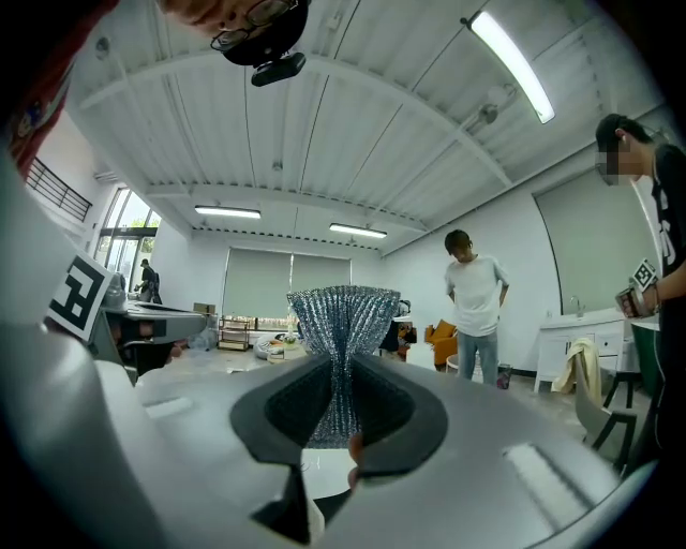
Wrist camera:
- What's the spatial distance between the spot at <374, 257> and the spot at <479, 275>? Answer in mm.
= 4072
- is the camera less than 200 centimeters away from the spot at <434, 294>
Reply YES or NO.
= NO.
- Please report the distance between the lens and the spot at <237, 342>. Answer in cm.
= 314.0
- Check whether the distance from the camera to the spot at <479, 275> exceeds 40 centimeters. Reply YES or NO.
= YES.
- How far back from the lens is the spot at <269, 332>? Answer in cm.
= 369.3
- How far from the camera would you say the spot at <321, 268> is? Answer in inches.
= 178.3
